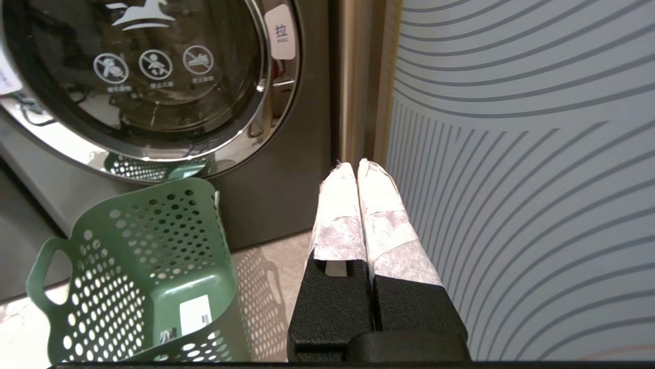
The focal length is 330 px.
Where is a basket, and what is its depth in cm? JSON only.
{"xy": [151, 309], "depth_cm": 82.3}
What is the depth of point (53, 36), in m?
0.531
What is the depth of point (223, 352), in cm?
55.5
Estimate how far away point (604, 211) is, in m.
0.183
